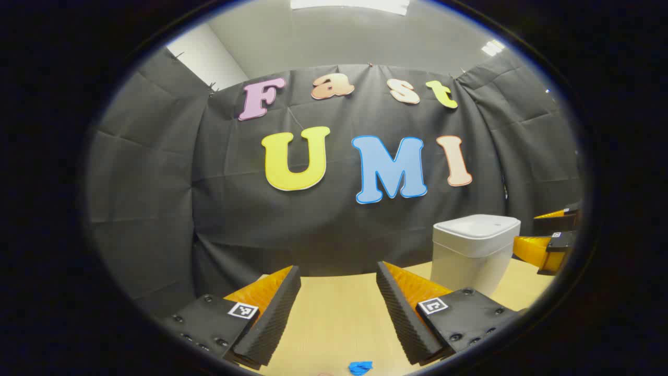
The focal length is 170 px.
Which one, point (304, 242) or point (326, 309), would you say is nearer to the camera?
point (326, 309)

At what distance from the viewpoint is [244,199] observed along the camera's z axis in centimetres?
71.3

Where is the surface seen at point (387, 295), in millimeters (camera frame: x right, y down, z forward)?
(40, 92, 98)

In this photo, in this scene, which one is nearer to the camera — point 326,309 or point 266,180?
point 326,309

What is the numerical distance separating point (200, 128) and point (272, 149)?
0.608 meters

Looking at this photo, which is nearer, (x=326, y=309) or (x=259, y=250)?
(x=326, y=309)

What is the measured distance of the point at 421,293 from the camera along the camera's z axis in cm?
7.9

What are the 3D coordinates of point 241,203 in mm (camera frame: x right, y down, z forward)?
(-444, 81, 711)

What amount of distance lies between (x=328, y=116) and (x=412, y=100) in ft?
1.645

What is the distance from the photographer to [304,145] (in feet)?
2.415

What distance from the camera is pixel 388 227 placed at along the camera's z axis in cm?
69.1

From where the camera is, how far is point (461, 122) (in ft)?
2.296

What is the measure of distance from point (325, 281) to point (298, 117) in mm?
867

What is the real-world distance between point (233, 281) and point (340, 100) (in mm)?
1263

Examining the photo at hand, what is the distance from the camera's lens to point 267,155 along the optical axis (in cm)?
73.0

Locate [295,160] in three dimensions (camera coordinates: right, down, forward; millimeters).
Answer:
(-174, -145, 730)

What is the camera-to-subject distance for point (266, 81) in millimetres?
771

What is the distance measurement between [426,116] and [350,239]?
806mm

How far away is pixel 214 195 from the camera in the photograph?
71.5 cm

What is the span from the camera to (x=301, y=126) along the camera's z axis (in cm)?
74.5

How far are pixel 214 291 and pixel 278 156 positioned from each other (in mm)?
1043
